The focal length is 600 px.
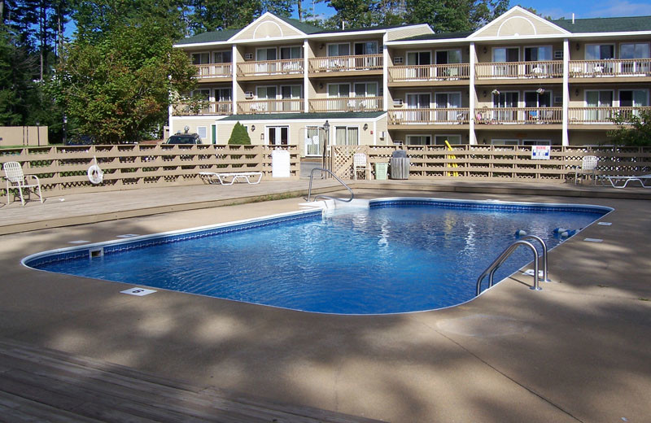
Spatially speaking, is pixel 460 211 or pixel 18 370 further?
pixel 460 211

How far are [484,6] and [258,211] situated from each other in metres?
62.9

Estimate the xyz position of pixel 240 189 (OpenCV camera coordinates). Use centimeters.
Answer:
(-258, -65, 1806)

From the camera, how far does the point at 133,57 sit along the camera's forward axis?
22.3m

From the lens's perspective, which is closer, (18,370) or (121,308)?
(18,370)

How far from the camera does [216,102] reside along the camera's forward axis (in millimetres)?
40656

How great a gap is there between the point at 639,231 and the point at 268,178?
14.6 meters

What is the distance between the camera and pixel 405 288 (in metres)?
8.56

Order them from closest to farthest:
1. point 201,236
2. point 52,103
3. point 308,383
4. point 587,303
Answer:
point 308,383
point 587,303
point 201,236
point 52,103

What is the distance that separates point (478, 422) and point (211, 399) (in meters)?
1.63

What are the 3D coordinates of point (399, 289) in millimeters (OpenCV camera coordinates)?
(1060, 1118, 8469)

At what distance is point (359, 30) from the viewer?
37.4 meters

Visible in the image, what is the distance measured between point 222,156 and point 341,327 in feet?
57.1

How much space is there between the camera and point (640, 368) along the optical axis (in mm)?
4312

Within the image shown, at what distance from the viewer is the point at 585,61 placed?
107ft

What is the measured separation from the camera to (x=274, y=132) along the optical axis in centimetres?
3794

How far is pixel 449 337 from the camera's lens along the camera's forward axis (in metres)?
4.97

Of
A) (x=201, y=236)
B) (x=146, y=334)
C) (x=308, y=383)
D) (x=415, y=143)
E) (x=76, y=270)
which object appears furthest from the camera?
(x=415, y=143)

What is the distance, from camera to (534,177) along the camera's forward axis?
2294 centimetres

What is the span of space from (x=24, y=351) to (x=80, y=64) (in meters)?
17.4

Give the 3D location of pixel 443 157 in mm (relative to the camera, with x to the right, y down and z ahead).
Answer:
(4789, -2204, 24234)

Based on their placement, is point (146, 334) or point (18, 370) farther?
point (146, 334)

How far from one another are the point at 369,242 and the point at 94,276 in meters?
5.28
